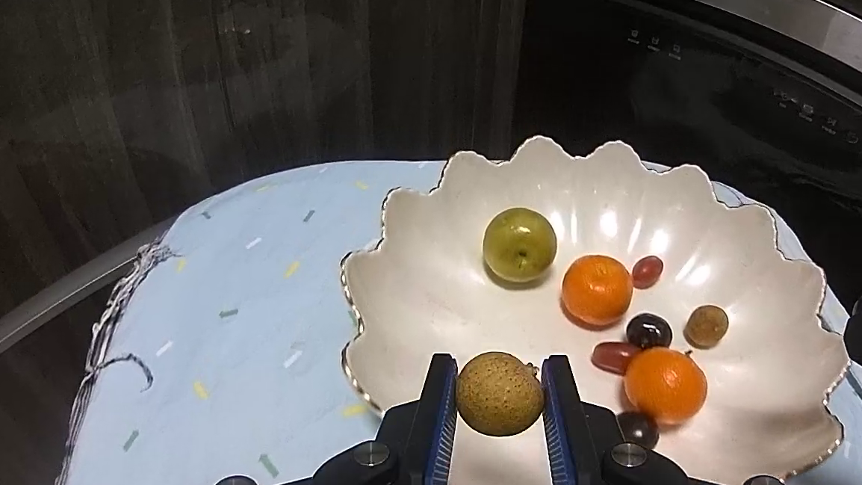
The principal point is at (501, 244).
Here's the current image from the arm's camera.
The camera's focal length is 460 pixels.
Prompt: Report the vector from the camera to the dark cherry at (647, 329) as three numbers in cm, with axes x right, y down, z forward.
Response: (8.8, 4.6, 25.9)

